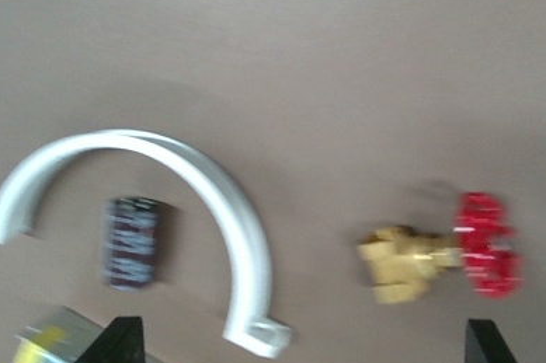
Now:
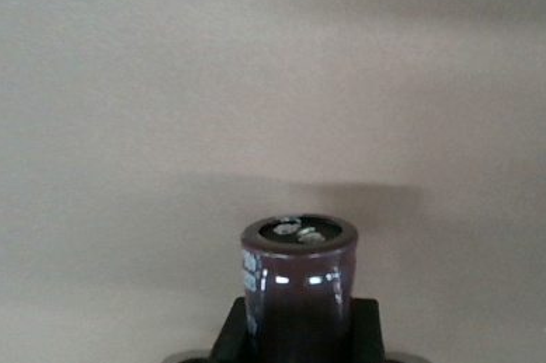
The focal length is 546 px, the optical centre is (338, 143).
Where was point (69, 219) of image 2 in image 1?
out of view
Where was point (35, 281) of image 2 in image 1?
[26, 29]
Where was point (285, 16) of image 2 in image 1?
out of view
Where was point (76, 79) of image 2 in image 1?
out of view
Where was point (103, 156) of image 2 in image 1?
out of view
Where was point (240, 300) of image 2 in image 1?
on the gripper
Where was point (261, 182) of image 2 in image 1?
out of view
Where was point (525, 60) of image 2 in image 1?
out of view
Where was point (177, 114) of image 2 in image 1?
out of view
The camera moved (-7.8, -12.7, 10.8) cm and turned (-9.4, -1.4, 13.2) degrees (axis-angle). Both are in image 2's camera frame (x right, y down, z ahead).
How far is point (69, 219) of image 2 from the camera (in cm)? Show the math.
Same point in image 1: out of view, so can't triangulate
Depth by eye ~ 18.9 cm
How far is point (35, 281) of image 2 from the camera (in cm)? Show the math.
Same point in image 1: (26, 29)
Lens distortion: small
Without the rotation = (26, 29) rotated by (9.4, 1.4, -13.2) degrees = (4, 11)
Parallax in y = 11 - 281 = -270 px
Pixels from centre = 11 - 143 = -132 px
Depth = (focal length * move down - pixels from centre * move ahead) / parallax = (546 * (-12.7) - (-132) * 10.8) / (-270) = (-6934.2 - (-1425.6)) / (-270) = -5508.6 / (-270) = 20.4 cm
